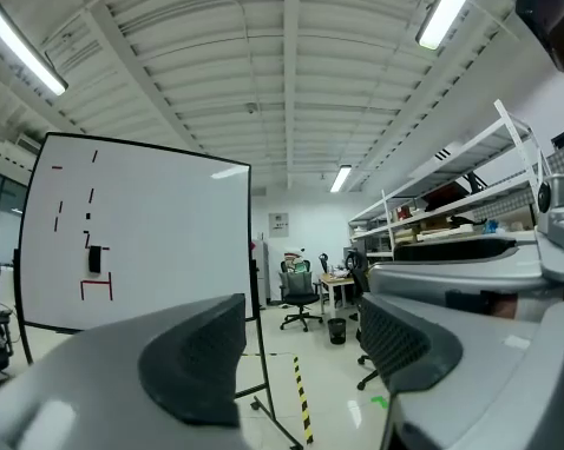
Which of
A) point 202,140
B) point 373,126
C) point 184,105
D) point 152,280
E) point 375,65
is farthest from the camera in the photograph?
point 202,140

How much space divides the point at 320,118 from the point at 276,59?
1052 millimetres

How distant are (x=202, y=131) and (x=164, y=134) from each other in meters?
0.59

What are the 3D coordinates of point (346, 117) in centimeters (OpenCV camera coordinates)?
(87.6, -151.9, 212.1)

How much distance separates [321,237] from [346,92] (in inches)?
127.22

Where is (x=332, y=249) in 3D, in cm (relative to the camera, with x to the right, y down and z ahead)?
(122.1, 60.9, 424.0)

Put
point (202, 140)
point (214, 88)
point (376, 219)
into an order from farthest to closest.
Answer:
point (376, 219) → point (202, 140) → point (214, 88)

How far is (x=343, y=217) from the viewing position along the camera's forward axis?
436.0 centimetres

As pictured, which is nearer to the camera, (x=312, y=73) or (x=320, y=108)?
(x=312, y=73)

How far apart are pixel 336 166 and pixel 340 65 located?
2403 mm

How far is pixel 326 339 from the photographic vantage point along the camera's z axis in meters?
2.10

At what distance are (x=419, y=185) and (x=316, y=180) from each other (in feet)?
8.63

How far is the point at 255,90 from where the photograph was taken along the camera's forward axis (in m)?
1.70

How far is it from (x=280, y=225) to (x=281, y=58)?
3486 mm

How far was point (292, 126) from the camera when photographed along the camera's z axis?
2.14 metres

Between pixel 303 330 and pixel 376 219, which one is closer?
pixel 303 330

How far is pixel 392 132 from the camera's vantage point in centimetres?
218.6

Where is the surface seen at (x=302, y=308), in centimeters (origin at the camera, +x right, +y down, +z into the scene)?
(30.6, 133.6, 271.4)

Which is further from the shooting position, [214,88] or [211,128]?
[211,128]

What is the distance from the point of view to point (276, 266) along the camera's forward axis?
427.4 centimetres

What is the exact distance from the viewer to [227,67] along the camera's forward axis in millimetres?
1396

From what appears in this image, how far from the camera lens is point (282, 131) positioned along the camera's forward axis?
8.191ft

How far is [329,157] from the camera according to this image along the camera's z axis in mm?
3253
